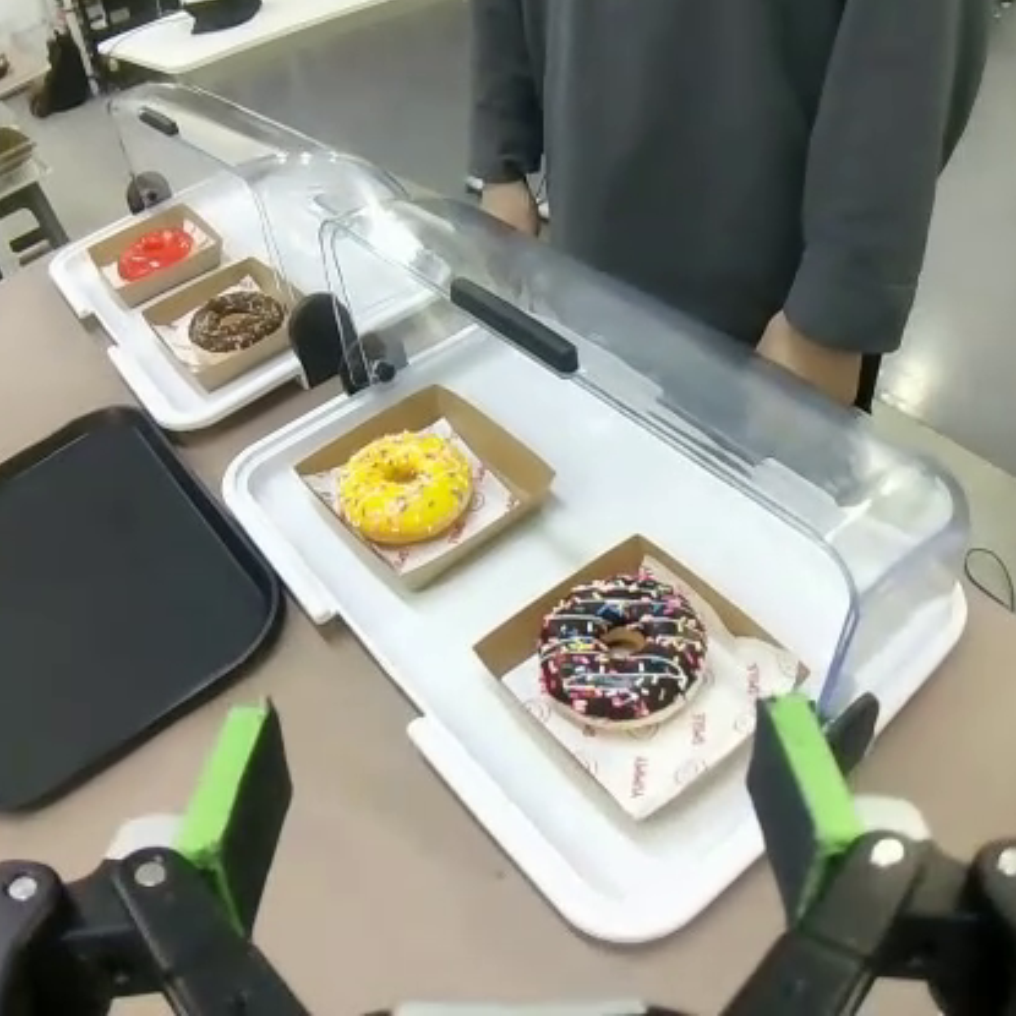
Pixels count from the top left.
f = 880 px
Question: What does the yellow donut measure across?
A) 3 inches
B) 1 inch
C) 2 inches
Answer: A

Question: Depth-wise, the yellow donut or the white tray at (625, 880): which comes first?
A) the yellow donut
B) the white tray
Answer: B

